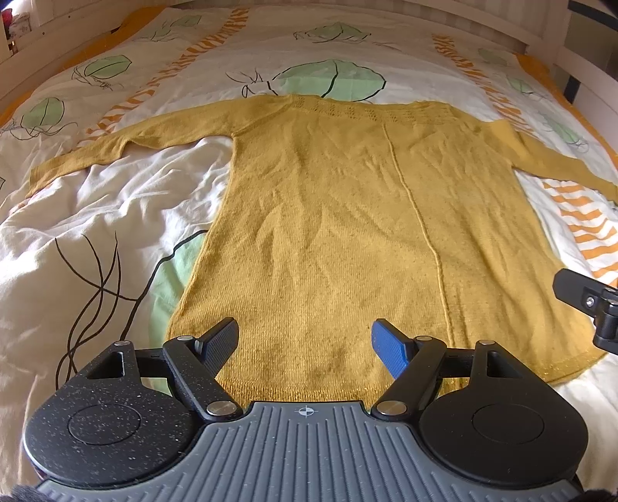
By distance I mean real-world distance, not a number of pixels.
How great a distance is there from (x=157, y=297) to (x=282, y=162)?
19.7 cm

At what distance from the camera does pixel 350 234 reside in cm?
24.6

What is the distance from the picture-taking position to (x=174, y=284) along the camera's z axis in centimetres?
21.9

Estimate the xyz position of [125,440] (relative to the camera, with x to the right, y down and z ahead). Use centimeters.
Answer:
(-3.8, 3.9, 4.3)

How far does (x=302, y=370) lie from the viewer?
7.12 inches

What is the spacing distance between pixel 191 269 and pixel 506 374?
22.6 cm

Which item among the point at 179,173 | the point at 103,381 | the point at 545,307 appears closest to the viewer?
the point at 103,381

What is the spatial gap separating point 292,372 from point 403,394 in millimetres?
126

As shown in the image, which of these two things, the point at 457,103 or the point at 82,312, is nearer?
the point at 82,312

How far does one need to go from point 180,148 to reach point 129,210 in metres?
0.130

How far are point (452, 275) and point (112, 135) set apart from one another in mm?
517

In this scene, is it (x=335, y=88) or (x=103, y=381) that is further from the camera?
(x=335, y=88)

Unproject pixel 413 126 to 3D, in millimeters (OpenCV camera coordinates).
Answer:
(156, -190, 365)

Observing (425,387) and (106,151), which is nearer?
(425,387)

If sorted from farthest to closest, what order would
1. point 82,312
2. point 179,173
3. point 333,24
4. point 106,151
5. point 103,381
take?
point 333,24, point 106,151, point 179,173, point 82,312, point 103,381

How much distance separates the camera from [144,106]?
428mm

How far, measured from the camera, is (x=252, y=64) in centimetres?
54.5

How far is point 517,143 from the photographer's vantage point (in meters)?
0.351

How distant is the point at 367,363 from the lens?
0.182 metres

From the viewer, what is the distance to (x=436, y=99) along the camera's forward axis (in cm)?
44.0

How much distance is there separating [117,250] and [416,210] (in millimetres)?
286

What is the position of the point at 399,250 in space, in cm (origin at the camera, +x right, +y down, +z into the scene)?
(7.9, -0.7, 23.2)

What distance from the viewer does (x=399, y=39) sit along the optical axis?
0.734 m
